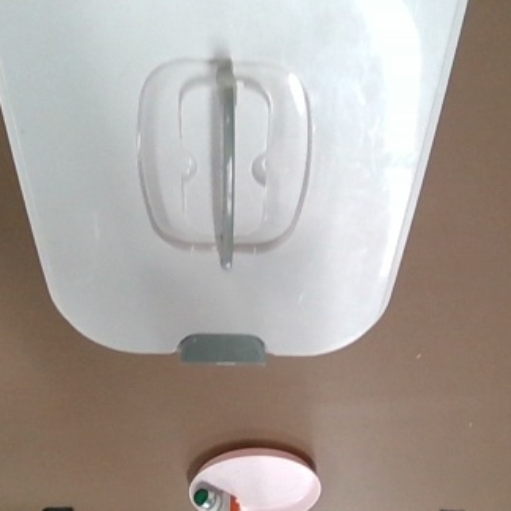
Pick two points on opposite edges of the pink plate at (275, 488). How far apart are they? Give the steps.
True size ≈ 18.2 cm
Edges: (190, 487), (319, 487)
Size in pixels = 319 - 190 = 129 px
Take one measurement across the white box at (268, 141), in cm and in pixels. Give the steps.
True size ≈ 23.5 cm
Edges: (10, 141), (431, 141)
Size in pixels = 431 - 10 = 421 px
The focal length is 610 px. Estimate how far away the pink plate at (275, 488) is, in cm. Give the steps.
Distance = focal length × true size / size in pixels = 610 × 18.2 / 129 = 86.1 cm
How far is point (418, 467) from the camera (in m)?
0.877
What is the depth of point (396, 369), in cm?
72.4
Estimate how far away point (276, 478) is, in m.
0.853
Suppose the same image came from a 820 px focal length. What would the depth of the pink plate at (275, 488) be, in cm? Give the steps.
Distance = focal length × true size / size in pixels = 820 × 18.2 / 129 = 115.7 cm
